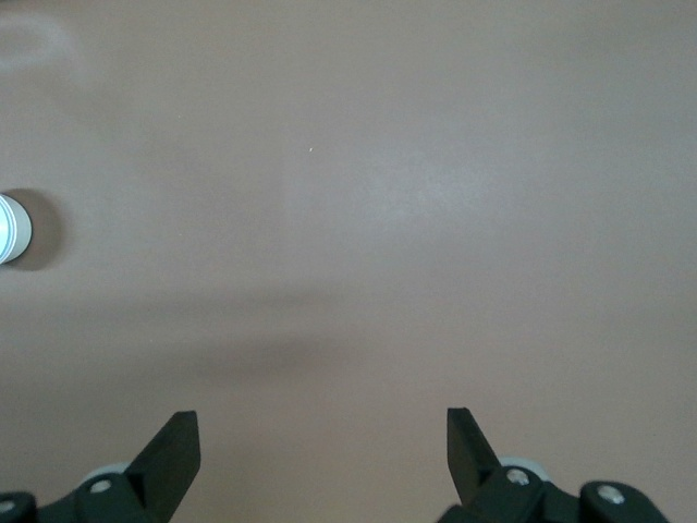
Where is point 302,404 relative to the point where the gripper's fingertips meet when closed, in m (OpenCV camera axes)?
(-0.064, 0.155, 0.476)

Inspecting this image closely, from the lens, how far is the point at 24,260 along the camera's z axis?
2.051 feet

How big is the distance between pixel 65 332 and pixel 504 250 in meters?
0.670

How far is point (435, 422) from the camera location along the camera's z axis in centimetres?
64.0

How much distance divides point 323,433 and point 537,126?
1.810 ft

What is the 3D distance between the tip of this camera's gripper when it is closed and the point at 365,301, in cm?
46.1

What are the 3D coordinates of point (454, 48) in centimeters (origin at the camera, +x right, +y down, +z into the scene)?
(14.6, -30.4, 59.2)

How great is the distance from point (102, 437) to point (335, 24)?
71.1cm

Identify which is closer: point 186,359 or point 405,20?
point 405,20

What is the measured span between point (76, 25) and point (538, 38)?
25.78 inches

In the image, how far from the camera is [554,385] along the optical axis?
0.634 meters

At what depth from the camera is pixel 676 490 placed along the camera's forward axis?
0.648 metres

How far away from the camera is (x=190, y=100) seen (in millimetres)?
601

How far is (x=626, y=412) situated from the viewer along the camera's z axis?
637 millimetres

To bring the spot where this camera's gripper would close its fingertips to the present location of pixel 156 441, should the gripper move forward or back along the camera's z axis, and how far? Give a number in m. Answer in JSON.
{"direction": "back", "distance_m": 0.036}

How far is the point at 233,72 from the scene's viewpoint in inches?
23.50

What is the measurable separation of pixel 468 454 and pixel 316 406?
0.552m

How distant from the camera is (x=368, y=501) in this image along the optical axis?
0.652 metres

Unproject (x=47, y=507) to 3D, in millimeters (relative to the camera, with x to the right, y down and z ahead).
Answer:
(-76, 61, 105)

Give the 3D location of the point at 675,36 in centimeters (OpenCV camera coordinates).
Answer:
(45.5, -31.8, 58.8)

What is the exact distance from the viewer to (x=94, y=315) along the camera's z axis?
0.631 m

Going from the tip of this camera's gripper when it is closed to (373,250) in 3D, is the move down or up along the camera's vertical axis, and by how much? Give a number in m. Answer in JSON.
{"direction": "up", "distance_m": 0.079}

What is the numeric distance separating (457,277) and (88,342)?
565mm
